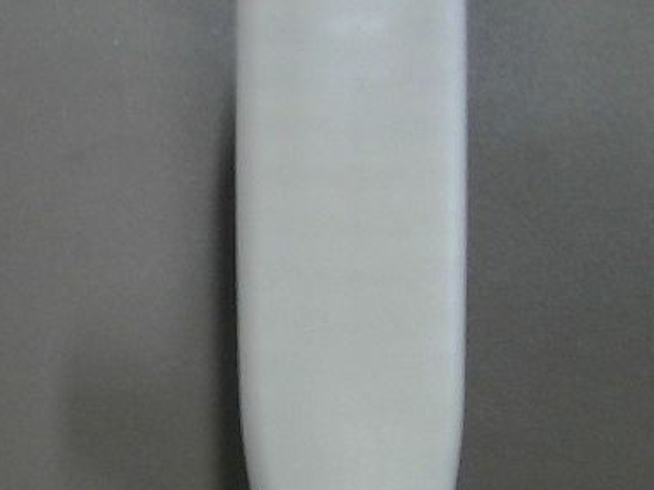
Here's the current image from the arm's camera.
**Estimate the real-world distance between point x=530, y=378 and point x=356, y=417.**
9.0 centimeters.

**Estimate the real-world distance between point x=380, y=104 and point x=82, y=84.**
10.8 centimeters.

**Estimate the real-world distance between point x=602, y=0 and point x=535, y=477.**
12.3 centimeters.

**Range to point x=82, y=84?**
20.8 centimeters.

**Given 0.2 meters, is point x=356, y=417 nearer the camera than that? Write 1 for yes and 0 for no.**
1

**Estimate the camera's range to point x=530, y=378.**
20.3 centimeters.

